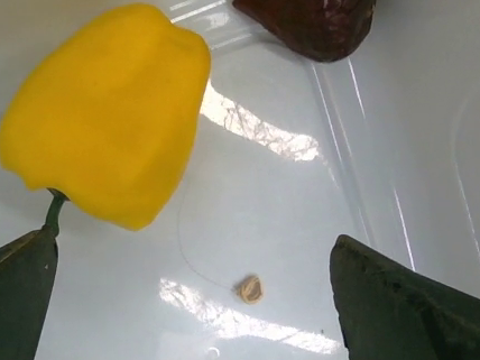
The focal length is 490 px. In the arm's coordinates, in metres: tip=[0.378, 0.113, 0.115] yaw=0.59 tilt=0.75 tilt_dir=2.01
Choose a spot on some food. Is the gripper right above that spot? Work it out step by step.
Food: at (312, 8)
Spot straight below the gripper: (167, 191)
Gap right in the image: about 0.062 m
Gap up in the image: about 0.085 m
Image right, in the arm's axes = (cos(yaw), sin(yaw)) = (cos(0.59), sin(0.59)) = (0.831, 0.556)
Image up, in the arm's axes = (-sin(yaw), cos(yaw)) = (-0.556, 0.831)
Move = gap right * image right + gap up * image up = 0.062 * (0.831, 0.556) + 0.085 * (-0.556, 0.831) = (0.004, 0.105) m
New position = tip + move = (0.378, 0.113) + (0.004, 0.105) = (0.382, 0.218) m
Distance to move = sqrt(0.004^2 + 0.105^2) = 0.105 m
Lined up (within 0.02 m)? 0.105 >= 0.02, so no
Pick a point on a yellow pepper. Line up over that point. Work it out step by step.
Yellow pepper: at (101, 118)
Spot straight below the gripper: (167, 191)
Gap right in the image: about -0.028 m
Gap up in the image: about 0.038 m
Image right, in the arm's axes = (cos(yaw), sin(yaw)) = (cos(0.59), sin(0.59)) = (0.831, 0.556)
Image up, in the arm's axes = (-sin(yaw), cos(yaw)) = (-0.556, 0.831)
Move = gap right * image right + gap up * image up = -0.028 * (0.831, 0.556) + 0.038 * (-0.556, 0.831) = (-0.044, 0.016) m
New position = tip + move = (0.378, 0.113) + (-0.044, 0.016) = (0.334, 0.129) m
Distance to move = sqrt((-0.044)^2 + 0.016^2) = 0.047 m
Lined up before moving (within 0.02 m)? 0.047 >= 0.02, so no
